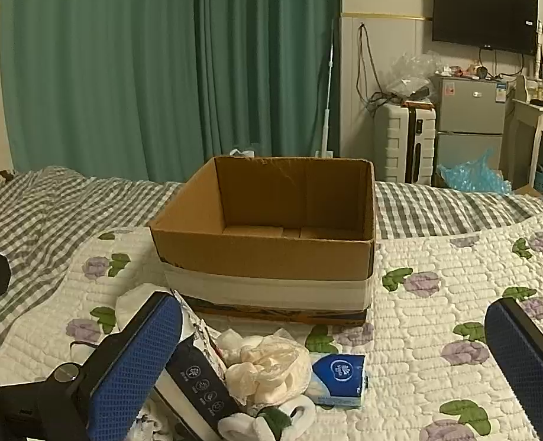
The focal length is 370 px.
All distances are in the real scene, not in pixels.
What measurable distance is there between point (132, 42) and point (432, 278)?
1545mm

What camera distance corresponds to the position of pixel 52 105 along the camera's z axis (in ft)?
3.292

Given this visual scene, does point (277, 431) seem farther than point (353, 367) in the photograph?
No

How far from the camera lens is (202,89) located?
215.2cm

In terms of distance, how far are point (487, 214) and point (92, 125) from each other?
1303mm

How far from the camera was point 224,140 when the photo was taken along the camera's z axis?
2321mm

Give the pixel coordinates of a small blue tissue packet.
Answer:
(340, 380)

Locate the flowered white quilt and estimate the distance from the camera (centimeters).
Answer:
(484,386), 25.8 centimeters

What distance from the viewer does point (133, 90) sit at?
148.1 centimetres

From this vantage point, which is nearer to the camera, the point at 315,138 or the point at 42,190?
the point at 42,190

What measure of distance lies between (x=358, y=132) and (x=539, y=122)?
3.542 feet

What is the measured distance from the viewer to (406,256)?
44.2cm

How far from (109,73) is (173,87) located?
586 mm

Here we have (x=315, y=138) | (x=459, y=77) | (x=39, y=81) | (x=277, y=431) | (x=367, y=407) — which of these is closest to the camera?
(x=277, y=431)

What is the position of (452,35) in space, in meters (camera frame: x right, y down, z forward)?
(1.014, -1.066, 1.722)

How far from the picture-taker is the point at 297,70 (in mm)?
2103

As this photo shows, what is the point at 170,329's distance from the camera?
0.345ft

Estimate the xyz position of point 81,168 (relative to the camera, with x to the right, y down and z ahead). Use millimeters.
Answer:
(-701, -173, 1202)

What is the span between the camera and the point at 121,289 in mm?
416
